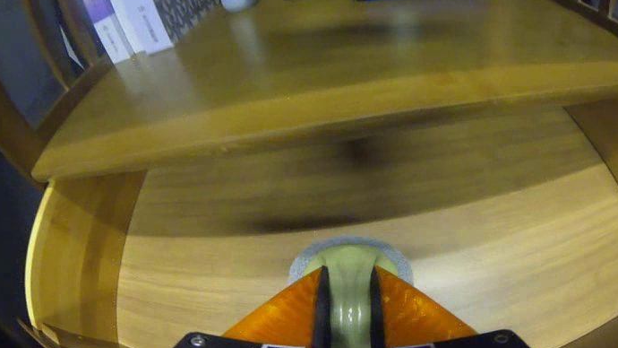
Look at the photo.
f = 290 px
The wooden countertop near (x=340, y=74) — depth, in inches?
About 5.7 inches
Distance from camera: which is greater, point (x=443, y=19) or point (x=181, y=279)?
Point (x=181, y=279)
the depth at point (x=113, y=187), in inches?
About 9.5 inches
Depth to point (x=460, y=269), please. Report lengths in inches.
About 6.9 inches
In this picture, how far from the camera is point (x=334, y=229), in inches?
About 8.6 inches
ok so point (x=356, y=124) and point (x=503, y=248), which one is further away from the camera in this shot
Point (x=503, y=248)
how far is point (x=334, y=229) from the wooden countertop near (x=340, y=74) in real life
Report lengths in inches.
About 5.1 inches
